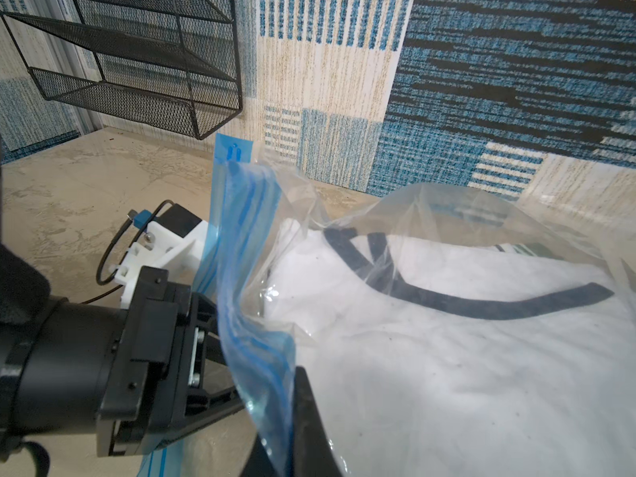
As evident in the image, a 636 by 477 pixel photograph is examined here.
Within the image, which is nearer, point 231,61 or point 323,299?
point 323,299

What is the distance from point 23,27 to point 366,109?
0.643 meters

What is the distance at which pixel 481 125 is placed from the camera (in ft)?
1.275

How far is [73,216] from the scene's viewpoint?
332 mm

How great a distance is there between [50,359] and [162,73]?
1.741 feet

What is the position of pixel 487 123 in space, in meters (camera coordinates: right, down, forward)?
(0.224, -0.145, 0.386)

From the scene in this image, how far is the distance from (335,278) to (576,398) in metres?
0.169

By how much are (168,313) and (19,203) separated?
0.424 meters

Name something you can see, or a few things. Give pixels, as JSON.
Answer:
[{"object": "vacuum bag", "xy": [428, 215]}]

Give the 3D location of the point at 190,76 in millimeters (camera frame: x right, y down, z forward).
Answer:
(-230, -272, 457)

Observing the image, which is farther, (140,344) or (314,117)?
(314,117)

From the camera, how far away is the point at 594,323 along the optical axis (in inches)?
9.01

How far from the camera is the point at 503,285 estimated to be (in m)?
0.256

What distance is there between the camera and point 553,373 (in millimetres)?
195

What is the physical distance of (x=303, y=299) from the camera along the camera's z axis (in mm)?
241

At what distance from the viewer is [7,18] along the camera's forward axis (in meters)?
0.410

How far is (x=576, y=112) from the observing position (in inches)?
14.06

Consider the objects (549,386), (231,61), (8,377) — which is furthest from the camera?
(231,61)
